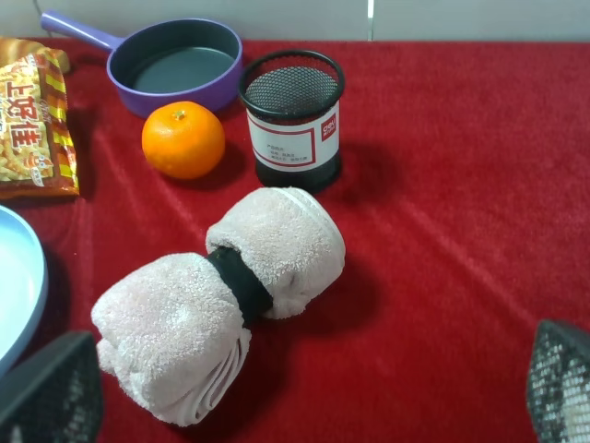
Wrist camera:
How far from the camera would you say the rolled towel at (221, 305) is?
I'd say 35.5 centimeters.

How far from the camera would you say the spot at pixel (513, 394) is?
I'd say 37.5 centimeters.

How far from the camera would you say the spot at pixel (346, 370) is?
I'd say 39.3 centimeters.

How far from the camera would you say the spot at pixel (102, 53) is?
I'd say 67.6 centimeters.

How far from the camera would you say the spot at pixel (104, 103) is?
I'd say 61.0 centimeters.

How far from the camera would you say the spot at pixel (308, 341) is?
I'd say 41.0 centimeters.

